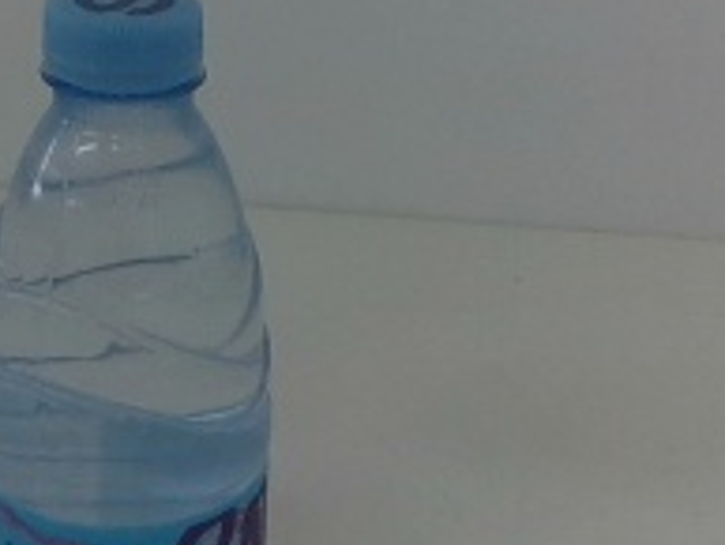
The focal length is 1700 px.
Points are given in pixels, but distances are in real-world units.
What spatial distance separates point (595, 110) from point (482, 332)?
11.1 cm

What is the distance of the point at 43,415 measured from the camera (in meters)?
0.340

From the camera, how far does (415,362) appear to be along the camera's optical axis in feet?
1.795

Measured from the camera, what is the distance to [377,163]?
64.7 cm

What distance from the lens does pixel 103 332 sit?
332 mm

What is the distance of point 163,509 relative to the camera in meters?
0.349

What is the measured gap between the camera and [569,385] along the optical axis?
21.40 inches

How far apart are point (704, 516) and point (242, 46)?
9.92 inches

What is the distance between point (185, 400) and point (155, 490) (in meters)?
0.021

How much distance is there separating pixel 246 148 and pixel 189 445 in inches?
12.31

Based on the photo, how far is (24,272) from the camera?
330 millimetres

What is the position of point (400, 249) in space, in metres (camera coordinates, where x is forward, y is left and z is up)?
(0.626, -0.014, 0.008)

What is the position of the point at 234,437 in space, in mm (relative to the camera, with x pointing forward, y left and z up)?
(354, 27, -34)

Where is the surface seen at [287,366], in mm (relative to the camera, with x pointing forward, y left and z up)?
(537, 24, -30)

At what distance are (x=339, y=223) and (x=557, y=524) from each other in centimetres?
20.2

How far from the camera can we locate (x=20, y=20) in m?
0.627

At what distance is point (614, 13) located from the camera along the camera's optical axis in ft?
2.012
